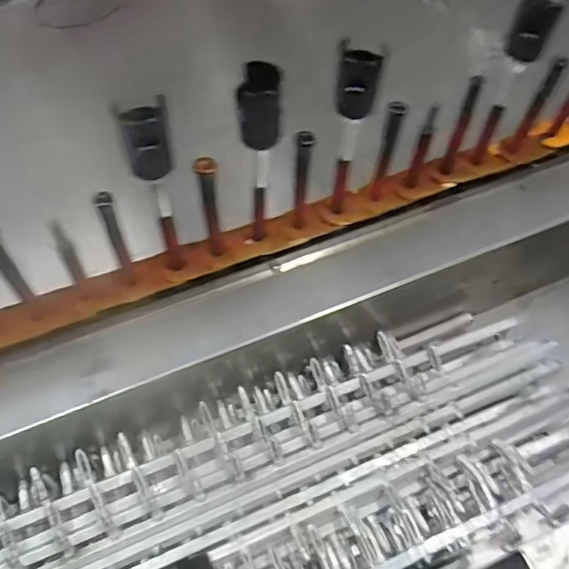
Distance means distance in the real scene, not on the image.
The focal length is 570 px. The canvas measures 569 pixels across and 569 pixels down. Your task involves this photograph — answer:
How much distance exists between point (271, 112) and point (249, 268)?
0.750 feet

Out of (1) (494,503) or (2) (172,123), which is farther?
(2) (172,123)

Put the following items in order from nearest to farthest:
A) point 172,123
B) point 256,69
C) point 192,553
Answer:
point 256,69 → point 192,553 → point 172,123

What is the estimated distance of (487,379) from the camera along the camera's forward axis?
0.691 m

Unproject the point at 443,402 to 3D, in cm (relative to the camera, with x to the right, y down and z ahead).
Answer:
(18.9, 14.0, 67.6)

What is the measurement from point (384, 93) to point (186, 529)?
785 mm

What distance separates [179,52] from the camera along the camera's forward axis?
108.4cm

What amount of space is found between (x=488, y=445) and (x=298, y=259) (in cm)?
30.3

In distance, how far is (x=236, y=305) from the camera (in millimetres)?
680

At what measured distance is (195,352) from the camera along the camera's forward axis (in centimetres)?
67.4

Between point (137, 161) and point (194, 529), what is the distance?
383 mm

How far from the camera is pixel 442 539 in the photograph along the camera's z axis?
1.959 ft

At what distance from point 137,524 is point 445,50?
0.816 metres

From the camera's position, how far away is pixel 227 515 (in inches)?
24.04

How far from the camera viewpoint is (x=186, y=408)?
67.8cm

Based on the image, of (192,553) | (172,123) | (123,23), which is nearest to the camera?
(192,553)

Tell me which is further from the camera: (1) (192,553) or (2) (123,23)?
(2) (123,23)

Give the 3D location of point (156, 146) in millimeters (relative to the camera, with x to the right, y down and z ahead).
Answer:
(-109, -117, 482)

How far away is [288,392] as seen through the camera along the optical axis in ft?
2.198

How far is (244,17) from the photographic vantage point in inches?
41.38

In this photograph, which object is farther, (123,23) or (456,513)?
(123,23)

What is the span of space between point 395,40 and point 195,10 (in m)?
0.378

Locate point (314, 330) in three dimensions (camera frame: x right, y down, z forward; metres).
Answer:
(0.039, 0.059, 0.728)
